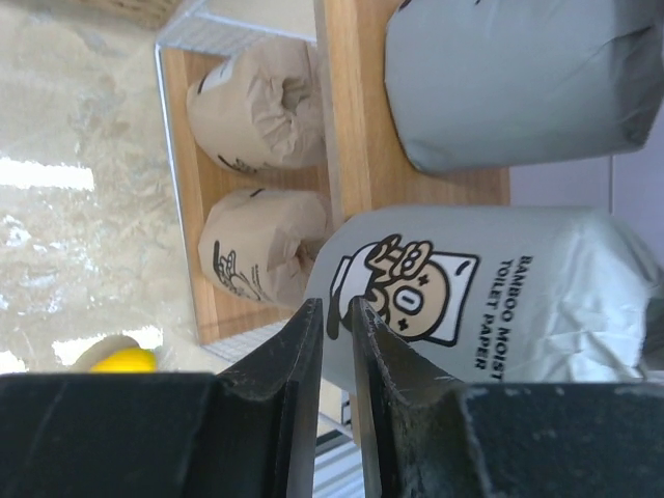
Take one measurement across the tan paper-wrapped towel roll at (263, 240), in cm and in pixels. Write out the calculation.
Actual size ~ 10.0 cm
Opposite edges: (247, 297), (278, 191)
Apparent size = sqrt((278 - 247)**2 + (297 - 191)**2) = 110 px
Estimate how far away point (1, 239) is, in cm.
31.5
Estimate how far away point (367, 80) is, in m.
0.222
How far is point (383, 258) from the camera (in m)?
0.166
